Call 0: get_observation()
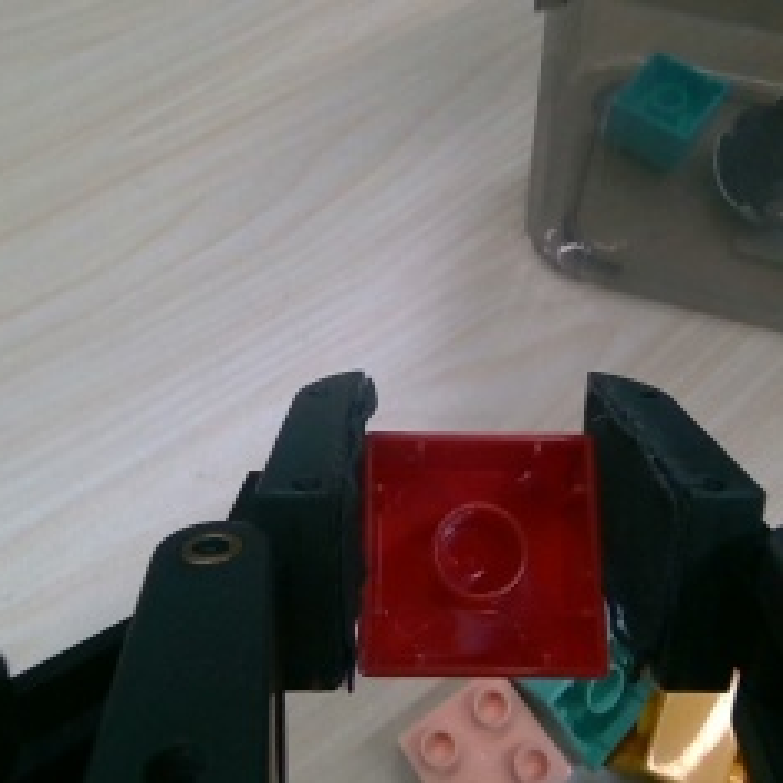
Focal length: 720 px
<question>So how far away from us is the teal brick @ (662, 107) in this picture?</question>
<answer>26.9 cm.</answer>
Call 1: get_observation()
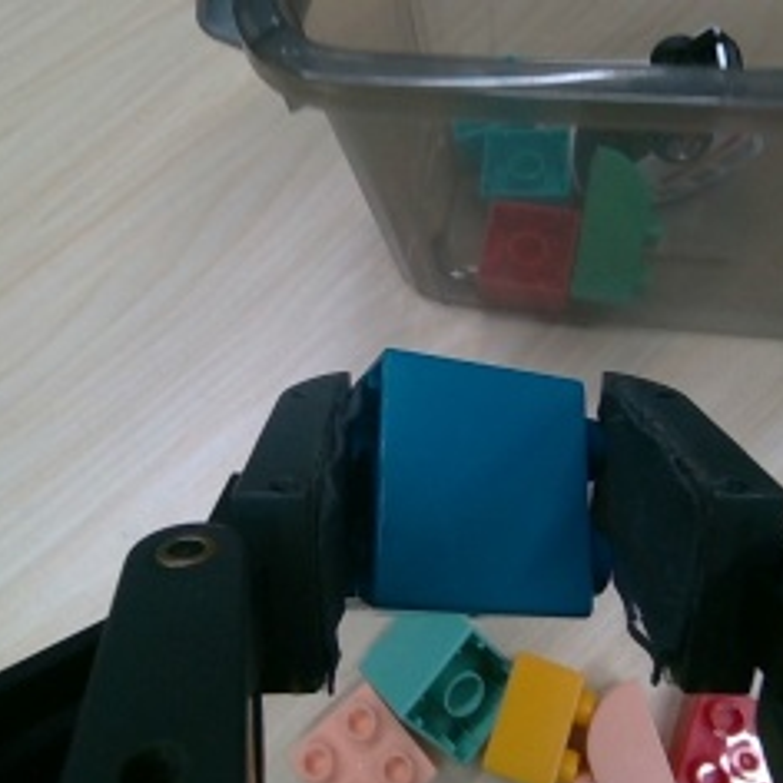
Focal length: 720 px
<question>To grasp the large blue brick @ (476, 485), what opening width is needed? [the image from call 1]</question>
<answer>2.9 cm.</answer>
